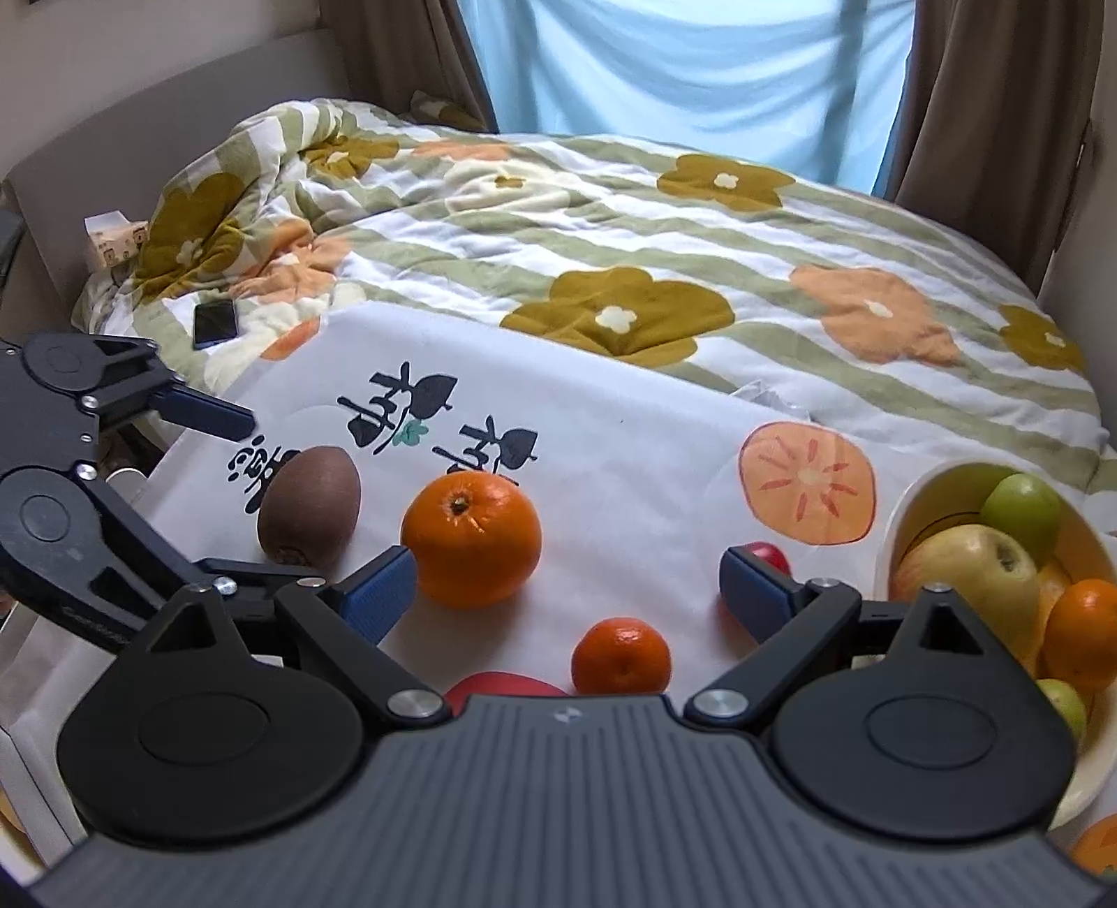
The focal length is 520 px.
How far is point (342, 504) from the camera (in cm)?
22.1
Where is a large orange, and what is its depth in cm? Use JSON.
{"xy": [472, 538], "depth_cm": 19.3}
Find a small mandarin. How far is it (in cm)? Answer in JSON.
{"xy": [622, 657], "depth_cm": 17.0}
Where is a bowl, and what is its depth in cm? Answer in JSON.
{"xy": [901, 503], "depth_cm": 20.1}
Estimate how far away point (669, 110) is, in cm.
126.0
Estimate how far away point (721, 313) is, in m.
0.654
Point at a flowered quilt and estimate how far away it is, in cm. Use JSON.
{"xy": [629, 231], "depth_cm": 83.8}
